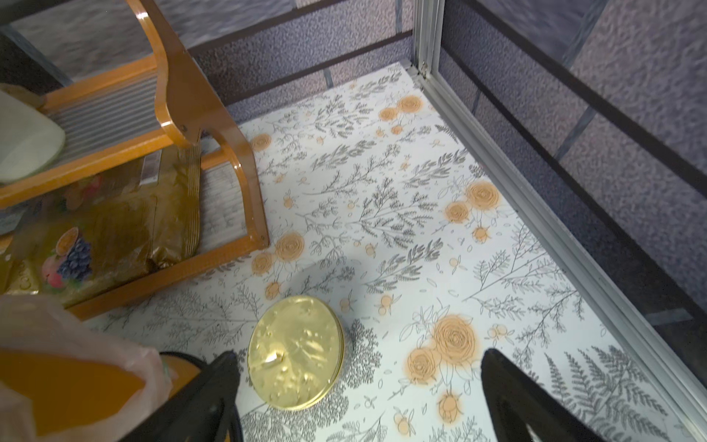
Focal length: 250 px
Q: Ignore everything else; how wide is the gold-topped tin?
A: roughly 8 cm
